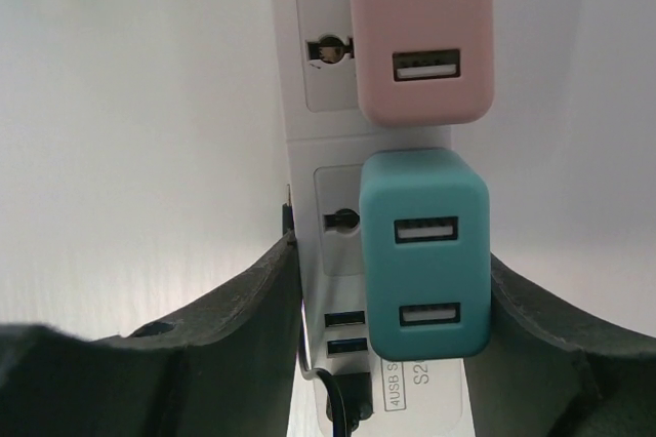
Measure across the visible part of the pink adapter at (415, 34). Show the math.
True size ≈ 2.9 cm
Opposite edges: (354, 36), (492, 33)
Apparent size = √((492 - 354)² + (36 - 33)²) = 138 px
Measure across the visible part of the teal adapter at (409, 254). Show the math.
True size ≈ 2.7 cm
Opposite edges: (364, 257), (489, 251)
Apparent size = √((489 - 364)² + (257 - 251)²) = 125 px
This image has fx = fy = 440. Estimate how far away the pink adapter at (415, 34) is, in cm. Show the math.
Distance = focal length · true size / apparent size = 440 · 2.9 / 138 = 9.2 cm
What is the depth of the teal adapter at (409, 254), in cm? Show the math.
Distance = focal length · true size / apparent size = 440 · 2.7 / 125 = 9.5 cm
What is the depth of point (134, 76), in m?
0.15
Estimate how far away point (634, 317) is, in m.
0.18
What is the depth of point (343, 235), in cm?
12.7
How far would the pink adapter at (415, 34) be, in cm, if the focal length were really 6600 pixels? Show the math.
Distance = focal length · true size / apparent size = 6600 · 2.9 / 138 = 138.7 cm
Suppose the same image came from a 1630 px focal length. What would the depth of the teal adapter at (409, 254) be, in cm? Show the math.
Distance = focal length · true size / apparent size = 1630 · 2.7 / 125 = 35.2 cm
